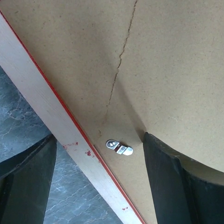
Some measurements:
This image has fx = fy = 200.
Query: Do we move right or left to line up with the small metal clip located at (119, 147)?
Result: right
